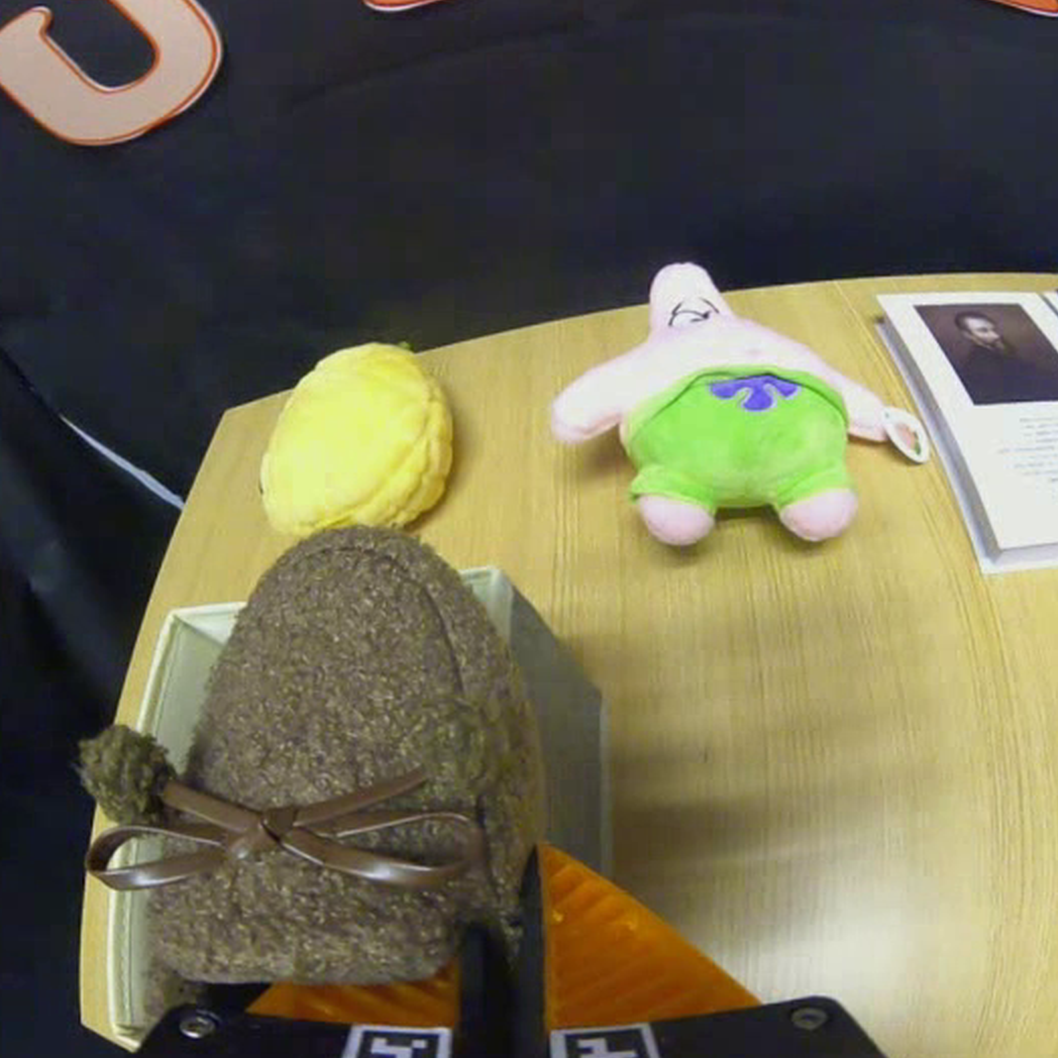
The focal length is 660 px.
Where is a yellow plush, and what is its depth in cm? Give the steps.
Location: (356, 459)
Edges: (269, 446), (452, 428)
Size in pixels = sqrt((452 - 269)**2 + (446 - 428)**2) = 184 px
Actual size ~ 13.1 cm
Distance from the camera = focal length * actual size / size in pixels = 660 * 13.1 / 184 = 47.0 cm
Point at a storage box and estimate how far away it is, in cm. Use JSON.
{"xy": [194, 630], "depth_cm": 30.9}
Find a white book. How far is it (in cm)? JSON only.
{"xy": [1056, 459], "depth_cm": 31.1}
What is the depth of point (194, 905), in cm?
9.9
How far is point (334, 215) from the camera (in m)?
0.543
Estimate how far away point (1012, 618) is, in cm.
31.3
